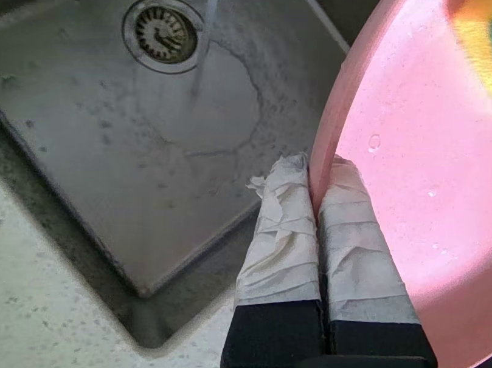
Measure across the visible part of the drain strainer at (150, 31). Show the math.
Physical size ~ 10.4 cm
Edges: (123, 26), (197, 41)
Size in pixels = sqrt((197 - 123)**2 + (41 - 26)**2) = 76 px
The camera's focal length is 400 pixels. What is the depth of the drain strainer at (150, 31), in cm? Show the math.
Distance = focal length * physical size / size in pixels = 400 * 10.4 / 76 = 54.7 cm
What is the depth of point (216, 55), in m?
0.59
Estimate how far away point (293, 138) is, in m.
0.60
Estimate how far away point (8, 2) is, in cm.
47.7
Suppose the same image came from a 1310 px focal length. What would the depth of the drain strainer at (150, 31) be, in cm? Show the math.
Distance = focal length * physical size / size in pixels = 1310 * 10.4 / 76 = 179.3 cm
